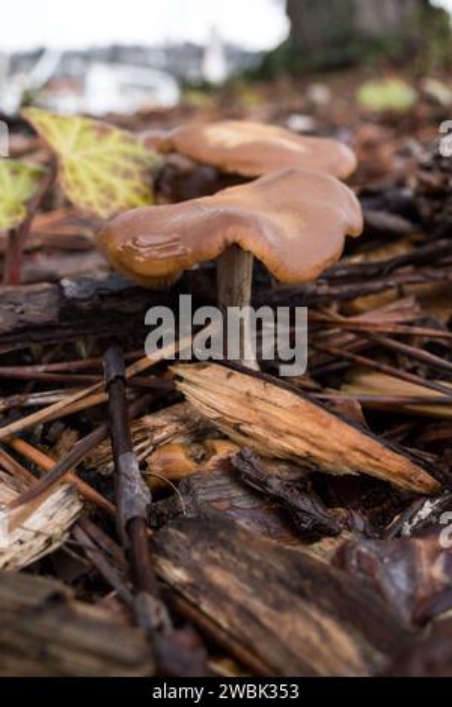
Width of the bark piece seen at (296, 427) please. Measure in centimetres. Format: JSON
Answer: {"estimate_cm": 1.3}
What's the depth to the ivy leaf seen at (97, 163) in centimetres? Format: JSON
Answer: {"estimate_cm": 27.1}
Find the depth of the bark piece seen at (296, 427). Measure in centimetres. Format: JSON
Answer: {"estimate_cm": 20.5}
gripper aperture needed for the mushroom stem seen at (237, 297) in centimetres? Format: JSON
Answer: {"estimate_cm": 0.7}
